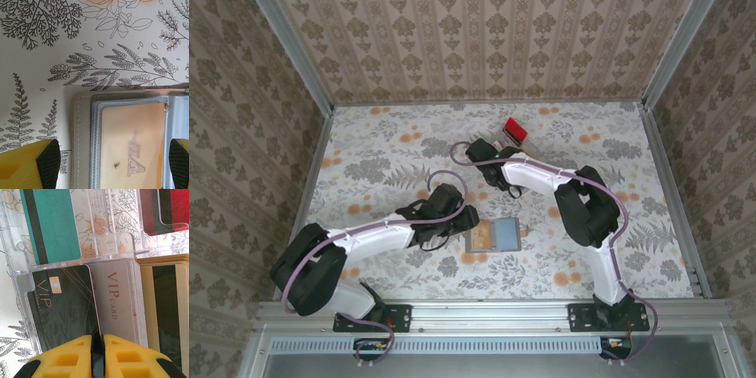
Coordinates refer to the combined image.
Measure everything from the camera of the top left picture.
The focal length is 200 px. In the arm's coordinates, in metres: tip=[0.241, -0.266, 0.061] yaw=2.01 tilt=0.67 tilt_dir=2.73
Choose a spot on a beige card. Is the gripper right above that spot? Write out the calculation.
Beige card: pixel (132, 147)
Going straight down, the gripper lands at: (82, 127)
Gap right in the picture ≈ 0.036 m
Gap up in the picture ≈ -0.019 m
Picture right, in the arm's axes = (cos(yaw), sin(yaw)) = (cos(2.01), sin(2.01)) = (-0.425, 0.905)
Picture up, in the arm's axes = (-sin(yaw), cos(yaw)) = (-0.905, -0.425)
Move = gap right * picture right + gap up * picture up = 0.036 * (-0.425, 0.905) + (-0.019) * (-0.905, -0.425) = (0.002, 0.041) m
Goal = tip + move = (0.241, -0.266) + (0.002, 0.041) = (0.243, -0.225) m
Distance to move = sqrt(0.002^2 + 0.041^2) = 0.041 m
Lined up (within 0.02 m)? 0.041 >= 0.02, so no
